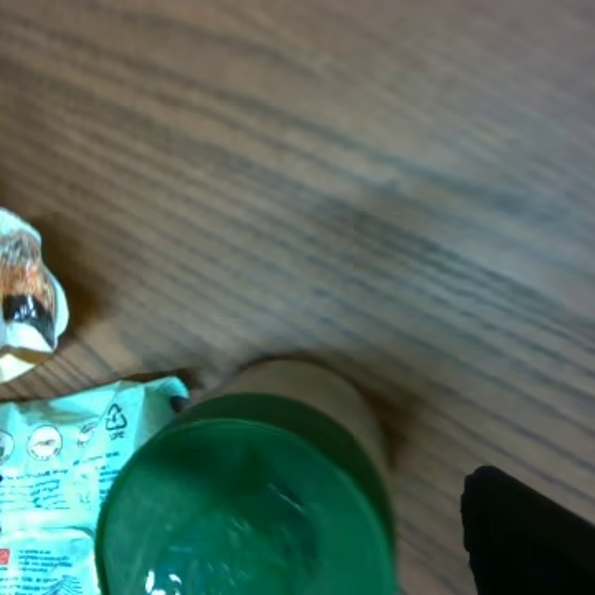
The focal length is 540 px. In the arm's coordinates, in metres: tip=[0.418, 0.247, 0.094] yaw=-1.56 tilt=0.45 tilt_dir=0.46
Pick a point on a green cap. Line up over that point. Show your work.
Green cap: at (247, 506)
Where the gripper would land: (255, 467)
Error right in the picture ≈ -0.001 m
Error up in the picture ≈ -0.007 m
Picture right, in the arm's axes = (cos(yaw), sin(yaw)) = (cos(-1.56), sin(-1.56)) = (0.011, -1.000)
Picture up, in the arm's axes = (-sin(yaw), cos(yaw)) = (1.000, 0.011)
Move = error right · picture right + error up · picture up = -0.001 · (0.011, -1.000) + (-0.007) · (1.000, 0.011) = (-0.007, 0.001) m
Target = tip + move = (0.418, 0.247) + (-0.007, 0.001) = (0.411, 0.248) m
Length of the move = √((-0.007)² + 0.001²) = 0.007 m
Lined up before the move (within 0.02 m)? 0.007 < 0.02, so yes
